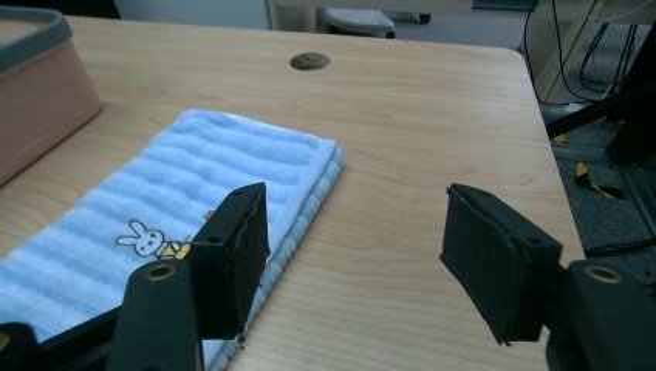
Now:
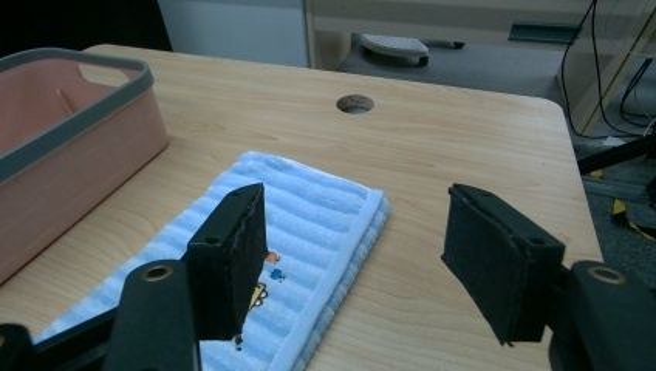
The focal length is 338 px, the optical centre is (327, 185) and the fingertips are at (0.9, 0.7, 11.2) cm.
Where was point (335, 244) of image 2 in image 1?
[282, 197]
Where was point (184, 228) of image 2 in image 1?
[111, 191]
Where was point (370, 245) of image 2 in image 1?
[322, 196]
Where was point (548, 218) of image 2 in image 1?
[511, 160]
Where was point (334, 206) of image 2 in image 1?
[283, 159]
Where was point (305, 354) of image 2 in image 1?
[249, 317]
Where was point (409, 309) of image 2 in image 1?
[365, 260]
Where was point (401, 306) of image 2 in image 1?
[357, 258]
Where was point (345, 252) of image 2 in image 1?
[293, 204]
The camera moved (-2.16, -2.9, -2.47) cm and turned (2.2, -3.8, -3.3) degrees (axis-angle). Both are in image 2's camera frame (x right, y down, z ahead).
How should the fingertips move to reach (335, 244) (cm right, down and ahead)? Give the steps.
In image 1: (282, 197)
Lens distortion: small
With the camera's turn undone = (282, 197) rotated by (-2.2, 3.8, 3.3) degrees = (304, 208)
Disparity in y = 208 - 244 = -36 px
Pixels from centre = 208 - 185 = 23 px
Depth = (focal length * move down - pixels from centre * move ahead) / disparity = (338 * (-2.9) - 23 * (-2.47)) / (-36) = (-980.2 - (-56.81)) / (-36) = -923.39 / (-36) = 25.6 cm
Right of the camera = (x - centre x) * depth / focal length = (335 - 327) * 25.6 / 338 = 0.6 cm
Down from the camera = (y - centre y) * depth / focal length = (244 - 185) * 25.6 / 338 = 4.5 cm
Offset = (right, down, depth) - fingertips = (0.6, 4.5, 25.6) - (0.9, 0.7, 11.2) = (-0.3, 3.8, 14.4) cm
Would the fingertips close on that exact spot? no
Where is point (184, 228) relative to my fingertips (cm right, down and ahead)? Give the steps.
In image 1: (111, 191)
Lens distortion: small
With the camera's turn undone = (111, 191) rotated by (-2.2, 3.8, 3.3) degrees = (141, 192)
Disparity in x = 141 - 184 = -43 px
Pixels from centre = 141 - 327 = -186 px
Depth = (focal length * move right - pixels from centre * move ahead) / disparity = (338 * (-2.16) - (-186) * (-2.47)) / (-43) = (-730.08 - 459.42) / (-43) = -1189.5 / (-43) = 27.7 cm
Right of the camera = (x - centre x) * depth / focal length = (184 - 327) * 27.7 / 338 = -11.7 cm
Down from the camera = (y - centre y) * depth / focal length = (228 - 185) * 27.7 / 338 = 3.5 cm
Offset = (right, down, depth) - fingertips = (-11.7, 3.5, 27.7) - (0.9, 0.7, 11.2) = (-12.6, 2.8, 16.5) cm
Would the fingertips close on that exact spot? no
